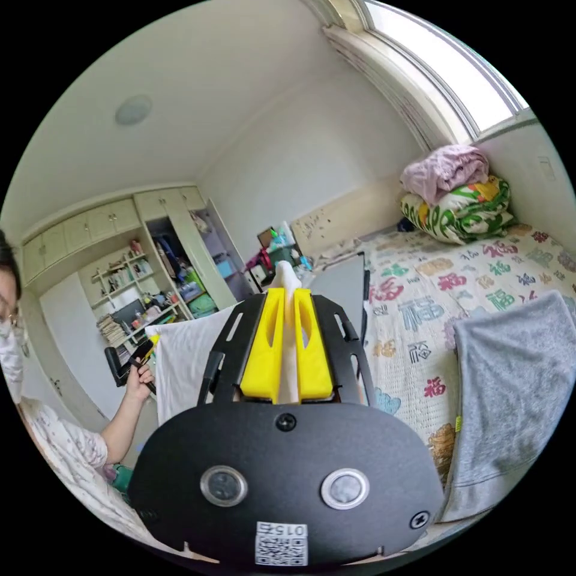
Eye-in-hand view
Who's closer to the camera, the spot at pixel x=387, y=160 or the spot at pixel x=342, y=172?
The spot at pixel x=387, y=160.
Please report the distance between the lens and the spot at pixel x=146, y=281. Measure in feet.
Approx. 9.6 feet.
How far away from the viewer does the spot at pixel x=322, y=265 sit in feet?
Approx. 7.9 feet.
